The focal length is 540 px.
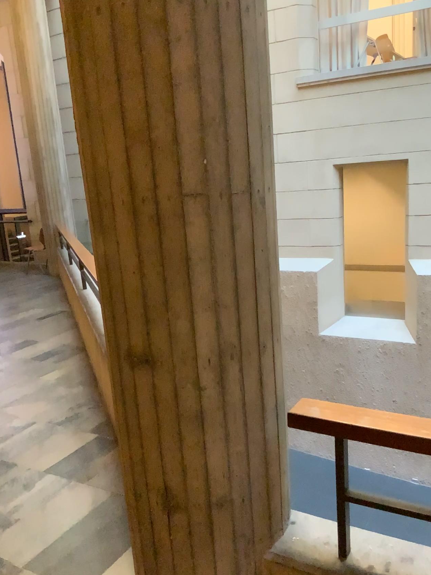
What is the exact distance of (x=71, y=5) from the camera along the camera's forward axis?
1339 millimetres

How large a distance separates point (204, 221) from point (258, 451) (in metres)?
0.68

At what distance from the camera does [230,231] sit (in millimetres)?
1395

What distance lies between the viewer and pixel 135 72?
129 centimetres

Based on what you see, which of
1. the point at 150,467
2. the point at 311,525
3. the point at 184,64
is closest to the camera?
the point at 184,64

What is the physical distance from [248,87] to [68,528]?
84.1 inches

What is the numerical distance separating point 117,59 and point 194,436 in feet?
3.19

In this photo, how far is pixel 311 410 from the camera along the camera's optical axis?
1.50m

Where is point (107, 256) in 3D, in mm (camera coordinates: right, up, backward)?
(-288, 81, -1455)

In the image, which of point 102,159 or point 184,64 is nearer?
point 184,64

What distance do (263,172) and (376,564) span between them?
1140 mm

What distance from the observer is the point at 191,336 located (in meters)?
1.41

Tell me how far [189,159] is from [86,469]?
7.46ft

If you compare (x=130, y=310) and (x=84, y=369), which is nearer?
(x=130, y=310)

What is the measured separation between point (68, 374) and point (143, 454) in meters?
3.16

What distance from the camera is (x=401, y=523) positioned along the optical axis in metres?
1.62

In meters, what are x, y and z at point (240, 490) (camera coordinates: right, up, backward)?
(0.07, -0.58, -1.54)

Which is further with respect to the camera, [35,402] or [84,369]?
[84,369]

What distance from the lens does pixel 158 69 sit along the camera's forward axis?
1.28 m

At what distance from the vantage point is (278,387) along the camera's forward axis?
1.55 metres

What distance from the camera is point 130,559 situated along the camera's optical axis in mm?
2200

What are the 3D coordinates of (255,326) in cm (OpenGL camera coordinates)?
(11, -11, -149)

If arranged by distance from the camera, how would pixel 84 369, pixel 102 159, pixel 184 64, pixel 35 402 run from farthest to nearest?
pixel 84 369 → pixel 35 402 → pixel 102 159 → pixel 184 64
